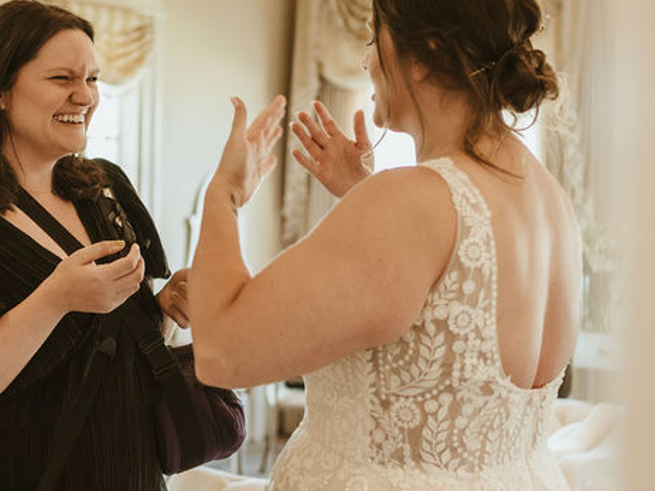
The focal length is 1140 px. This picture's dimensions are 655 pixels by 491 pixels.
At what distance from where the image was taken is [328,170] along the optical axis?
1603mm

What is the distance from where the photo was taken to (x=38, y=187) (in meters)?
1.85

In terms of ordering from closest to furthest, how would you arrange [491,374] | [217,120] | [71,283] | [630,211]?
[630,211], [491,374], [71,283], [217,120]

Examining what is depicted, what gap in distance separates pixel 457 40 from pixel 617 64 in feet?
2.69

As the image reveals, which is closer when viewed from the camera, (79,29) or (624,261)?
(624,261)

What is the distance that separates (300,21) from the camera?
21.1 ft

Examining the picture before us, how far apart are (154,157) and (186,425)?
3804mm

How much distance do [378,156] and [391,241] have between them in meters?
5.25

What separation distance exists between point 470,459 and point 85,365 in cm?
67

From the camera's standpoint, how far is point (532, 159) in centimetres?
137

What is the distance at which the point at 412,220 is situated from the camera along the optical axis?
119 cm

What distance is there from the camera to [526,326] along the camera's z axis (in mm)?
1313

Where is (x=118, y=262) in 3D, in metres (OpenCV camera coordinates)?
(-0.29, 0.02, 1.57)

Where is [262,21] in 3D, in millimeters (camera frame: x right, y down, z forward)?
(-365, -1252, 6336)

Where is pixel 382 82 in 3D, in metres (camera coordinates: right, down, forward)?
(0.06, -0.19, 1.33)

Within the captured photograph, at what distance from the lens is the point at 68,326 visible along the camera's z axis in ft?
5.66

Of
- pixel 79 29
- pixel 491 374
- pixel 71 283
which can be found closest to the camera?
pixel 491 374

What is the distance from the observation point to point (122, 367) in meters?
1.78

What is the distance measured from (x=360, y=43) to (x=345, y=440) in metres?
5.07

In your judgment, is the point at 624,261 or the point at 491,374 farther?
the point at 491,374

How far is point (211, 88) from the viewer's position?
5.97 meters

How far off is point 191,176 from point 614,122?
5.49 m

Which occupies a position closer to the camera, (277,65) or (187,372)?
(187,372)
